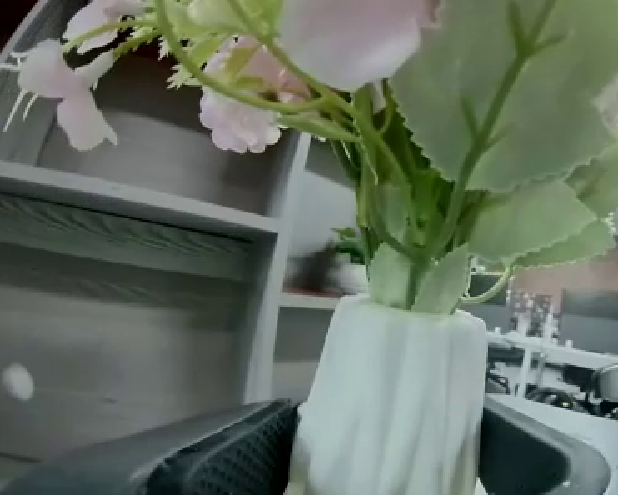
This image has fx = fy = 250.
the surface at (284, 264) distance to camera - 241 millimeters
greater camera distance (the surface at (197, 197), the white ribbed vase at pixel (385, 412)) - the surface at (197, 197)
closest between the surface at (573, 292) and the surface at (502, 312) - the surface at (573, 292)
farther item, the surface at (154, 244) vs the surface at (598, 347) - the surface at (598, 347)
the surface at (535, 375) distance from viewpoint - 1573 millimeters
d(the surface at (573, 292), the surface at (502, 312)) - 646 millimeters
